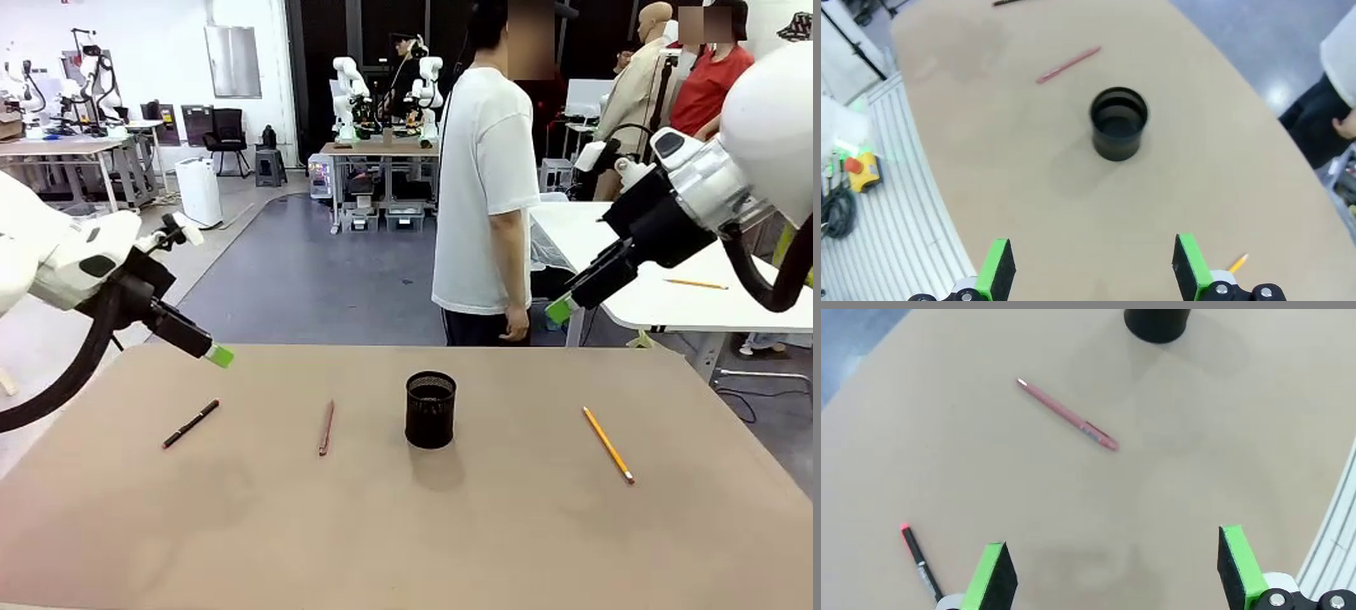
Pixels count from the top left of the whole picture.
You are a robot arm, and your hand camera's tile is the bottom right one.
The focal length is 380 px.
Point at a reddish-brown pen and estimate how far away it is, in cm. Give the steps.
Location: (1068, 416)
Edge pixels: (1017, 379), (1117, 449)
Apparent size = sqrt((1117 - 1017)**2 + (449 - 379)**2) = 122 px
True size ~ 14.4 cm
Depth = focal length * true size / apparent size = 380 * 14.4 / 122 = 44.9 cm
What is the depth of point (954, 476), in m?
0.396
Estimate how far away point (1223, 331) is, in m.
0.481
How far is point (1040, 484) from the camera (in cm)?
40.1
